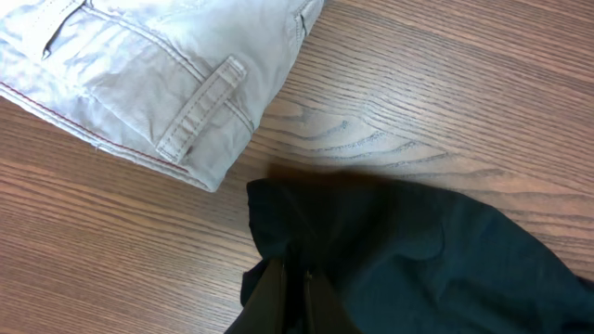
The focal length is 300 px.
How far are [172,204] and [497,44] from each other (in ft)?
1.024

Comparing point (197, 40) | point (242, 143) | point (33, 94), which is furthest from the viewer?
point (33, 94)

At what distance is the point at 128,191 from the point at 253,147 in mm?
120

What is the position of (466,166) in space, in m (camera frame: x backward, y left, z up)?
(-0.266, -0.149, 0.001)

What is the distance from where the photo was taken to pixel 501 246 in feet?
0.892

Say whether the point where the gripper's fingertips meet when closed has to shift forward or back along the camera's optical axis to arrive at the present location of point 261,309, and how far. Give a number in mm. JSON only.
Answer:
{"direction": "back", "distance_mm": 33}

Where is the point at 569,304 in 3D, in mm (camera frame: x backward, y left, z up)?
(-281, -255, -129)

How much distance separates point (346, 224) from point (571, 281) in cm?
21.7

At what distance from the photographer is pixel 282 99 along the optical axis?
0.842ft

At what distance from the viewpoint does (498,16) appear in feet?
0.810

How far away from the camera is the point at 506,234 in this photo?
27.1 centimetres

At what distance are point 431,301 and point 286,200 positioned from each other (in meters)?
0.169

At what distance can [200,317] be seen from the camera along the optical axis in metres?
0.289

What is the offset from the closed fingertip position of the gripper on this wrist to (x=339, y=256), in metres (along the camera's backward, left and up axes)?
(-0.175, -0.038, -0.046)

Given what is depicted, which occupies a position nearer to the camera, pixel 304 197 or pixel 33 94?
pixel 33 94

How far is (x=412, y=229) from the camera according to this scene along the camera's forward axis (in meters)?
0.258

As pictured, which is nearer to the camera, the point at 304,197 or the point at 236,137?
the point at 236,137

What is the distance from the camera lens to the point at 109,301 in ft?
0.936

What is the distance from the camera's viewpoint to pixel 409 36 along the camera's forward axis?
0.249 meters

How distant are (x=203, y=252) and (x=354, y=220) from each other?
5.54 inches

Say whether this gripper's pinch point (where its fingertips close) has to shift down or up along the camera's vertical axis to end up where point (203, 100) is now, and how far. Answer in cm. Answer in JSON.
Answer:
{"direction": "up", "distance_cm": 6.4}

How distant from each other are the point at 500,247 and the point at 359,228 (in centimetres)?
13.2

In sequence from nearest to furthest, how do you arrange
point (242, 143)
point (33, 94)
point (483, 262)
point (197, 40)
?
point (197, 40)
point (242, 143)
point (33, 94)
point (483, 262)

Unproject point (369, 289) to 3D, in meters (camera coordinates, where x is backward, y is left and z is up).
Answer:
(-0.276, -0.066, -0.111)

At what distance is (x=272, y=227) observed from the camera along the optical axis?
10.10 inches

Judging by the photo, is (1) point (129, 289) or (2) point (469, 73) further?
(1) point (129, 289)

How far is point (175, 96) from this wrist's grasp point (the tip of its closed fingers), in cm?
9.1
